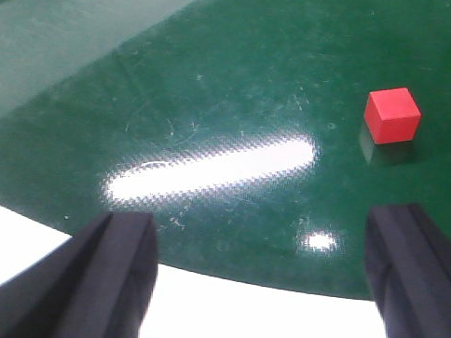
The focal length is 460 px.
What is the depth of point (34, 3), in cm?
57.4
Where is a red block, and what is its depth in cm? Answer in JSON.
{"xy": [393, 115], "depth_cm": 39.6}
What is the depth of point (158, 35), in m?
0.526
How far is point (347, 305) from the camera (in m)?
0.288
